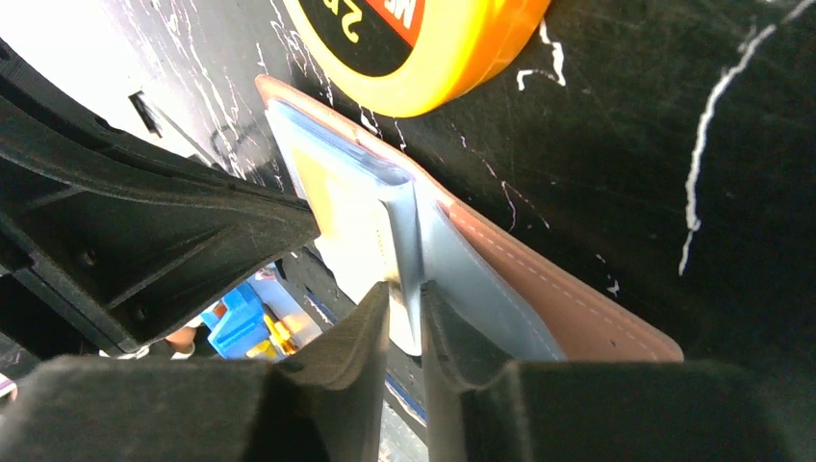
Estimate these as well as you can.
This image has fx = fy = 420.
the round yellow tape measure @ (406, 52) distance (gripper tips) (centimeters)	9.7
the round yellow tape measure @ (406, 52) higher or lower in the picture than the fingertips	higher
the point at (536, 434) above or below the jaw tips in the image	below
